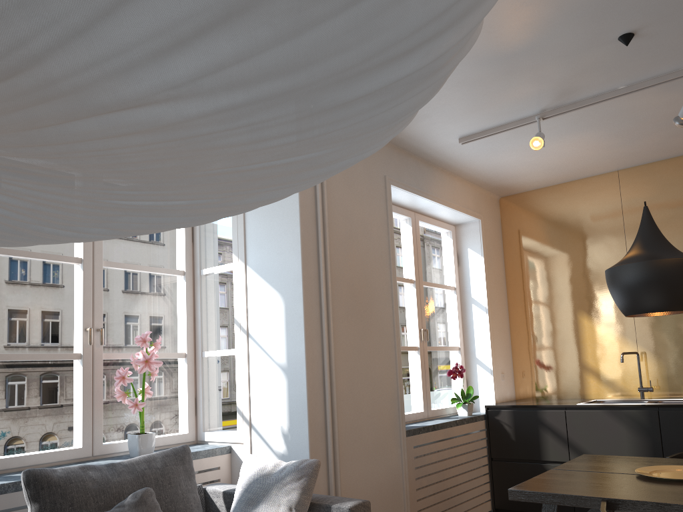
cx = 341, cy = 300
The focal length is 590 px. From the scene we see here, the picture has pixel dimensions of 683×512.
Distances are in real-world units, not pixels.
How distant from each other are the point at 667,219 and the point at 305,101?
194 inches

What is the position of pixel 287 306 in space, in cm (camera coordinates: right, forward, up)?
(-31, 333, -3)

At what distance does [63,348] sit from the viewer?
48.0 metres

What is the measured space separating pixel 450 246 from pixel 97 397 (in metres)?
12.9

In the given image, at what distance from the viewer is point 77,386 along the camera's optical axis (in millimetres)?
30809

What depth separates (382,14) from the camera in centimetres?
49

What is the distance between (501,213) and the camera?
5.59 metres

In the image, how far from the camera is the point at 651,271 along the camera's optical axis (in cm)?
259

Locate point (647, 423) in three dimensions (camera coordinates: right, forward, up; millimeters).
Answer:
(2115, 4079, -849)

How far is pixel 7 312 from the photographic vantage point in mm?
46801

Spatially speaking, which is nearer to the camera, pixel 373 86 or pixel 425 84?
pixel 373 86

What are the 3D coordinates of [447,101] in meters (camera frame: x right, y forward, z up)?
(0.64, 3.53, 1.19)

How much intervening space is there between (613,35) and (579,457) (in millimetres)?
2209

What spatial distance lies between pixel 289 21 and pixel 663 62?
3426mm

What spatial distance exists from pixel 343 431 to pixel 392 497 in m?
0.65

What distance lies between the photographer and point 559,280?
5.22 meters

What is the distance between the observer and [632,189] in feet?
16.0

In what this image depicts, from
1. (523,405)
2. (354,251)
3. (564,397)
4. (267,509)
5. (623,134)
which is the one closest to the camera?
(267,509)

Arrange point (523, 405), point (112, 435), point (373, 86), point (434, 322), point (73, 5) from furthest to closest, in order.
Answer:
point (434, 322) > point (112, 435) > point (523, 405) > point (373, 86) > point (73, 5)

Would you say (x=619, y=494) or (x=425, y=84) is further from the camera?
(x=619, y=494)

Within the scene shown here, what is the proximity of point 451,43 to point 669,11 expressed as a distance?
9.01 feet

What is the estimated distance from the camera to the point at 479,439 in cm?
471

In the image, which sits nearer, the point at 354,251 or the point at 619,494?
the point at 619,494
